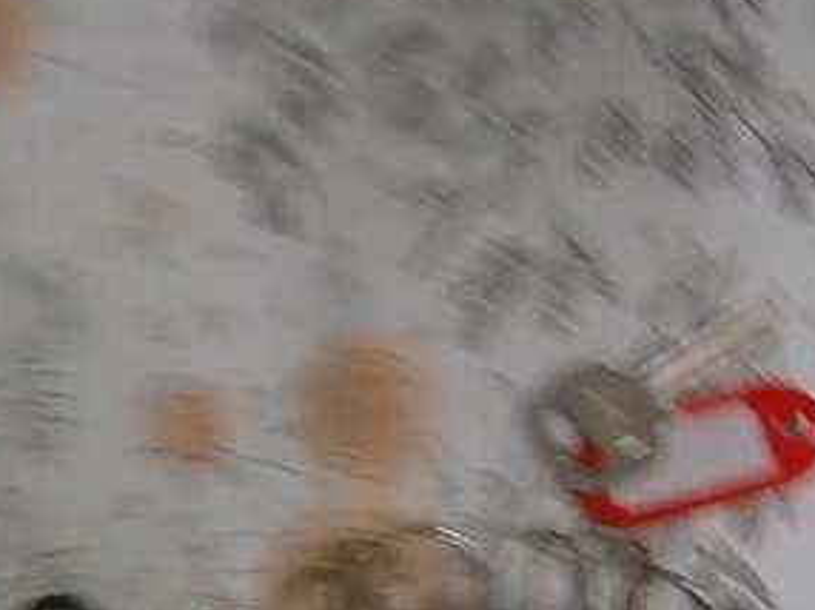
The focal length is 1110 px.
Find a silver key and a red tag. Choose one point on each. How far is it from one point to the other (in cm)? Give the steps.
Silver key: pixel (602, 406), depth: about 22.2 cm
Red tag: pixel (736, 446), depth: about 21.5 cm
Difference across the image: about 2.6 cm
Depth difference = 22.2 - 21.5 = 0.7 cm
Total distance = sqrt(difference across the image^2 + depth difference^2) = sqrt(2.6^2 + 0.7^2) = 2.7 cm
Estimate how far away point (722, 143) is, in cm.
22.9
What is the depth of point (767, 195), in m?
0.23
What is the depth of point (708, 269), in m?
0.22
